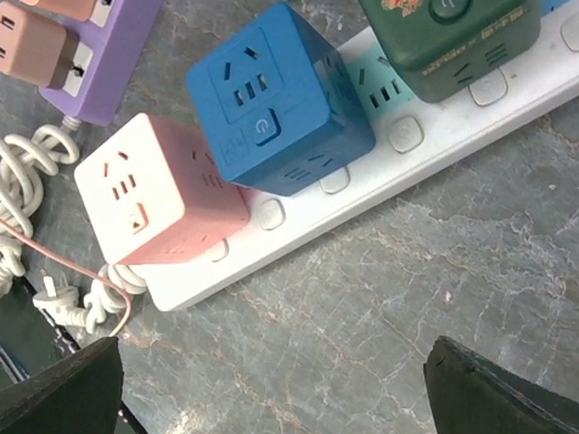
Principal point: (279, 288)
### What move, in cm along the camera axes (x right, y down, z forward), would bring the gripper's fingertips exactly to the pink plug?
(-5.3, -5.5, 10.4)

